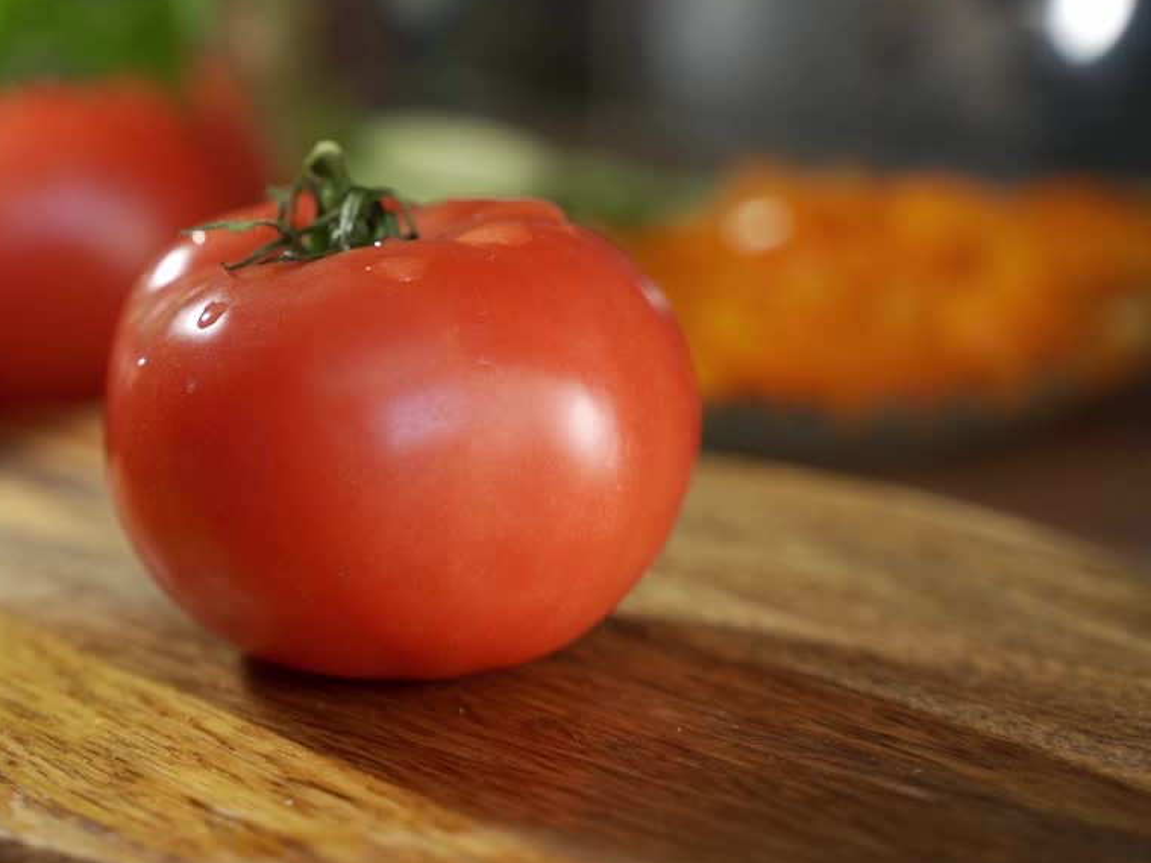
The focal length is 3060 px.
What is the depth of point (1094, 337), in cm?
51.8
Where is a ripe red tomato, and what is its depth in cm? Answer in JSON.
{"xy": [399, 437], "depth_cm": 34.8}
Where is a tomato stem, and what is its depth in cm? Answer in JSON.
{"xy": [326, 214], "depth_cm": 36.5}
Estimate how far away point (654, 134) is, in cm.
50.6
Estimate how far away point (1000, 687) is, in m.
0.374
